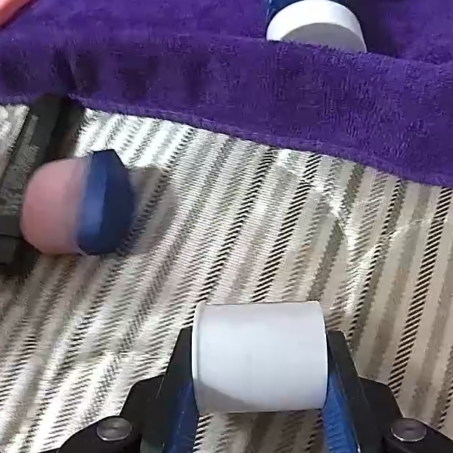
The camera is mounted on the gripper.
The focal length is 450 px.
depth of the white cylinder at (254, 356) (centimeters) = 10
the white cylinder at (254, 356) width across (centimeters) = 3
